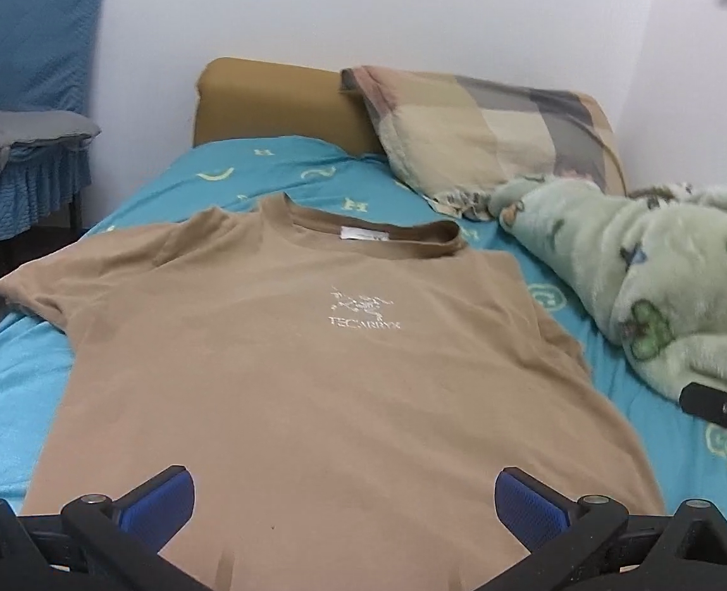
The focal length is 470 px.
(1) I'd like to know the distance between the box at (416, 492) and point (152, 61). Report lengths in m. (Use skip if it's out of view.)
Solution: skip
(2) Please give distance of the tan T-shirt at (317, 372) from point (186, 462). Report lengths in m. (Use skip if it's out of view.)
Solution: 0.126 m.
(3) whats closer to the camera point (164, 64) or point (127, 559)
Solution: Point (127, 559).
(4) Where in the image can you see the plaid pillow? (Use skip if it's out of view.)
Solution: (486, 126)
